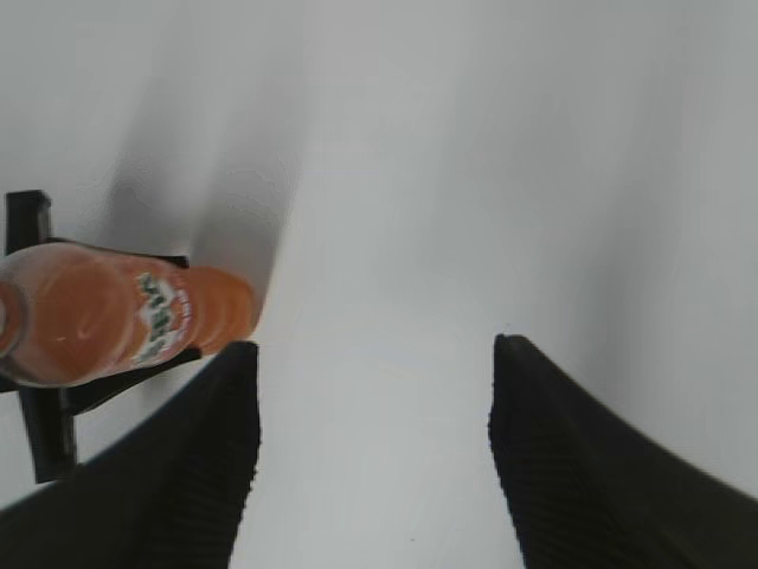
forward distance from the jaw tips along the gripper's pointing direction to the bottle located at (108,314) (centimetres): 10.5
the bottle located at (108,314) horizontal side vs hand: left
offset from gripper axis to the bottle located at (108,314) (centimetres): 10.4 to the left, 4.1 down
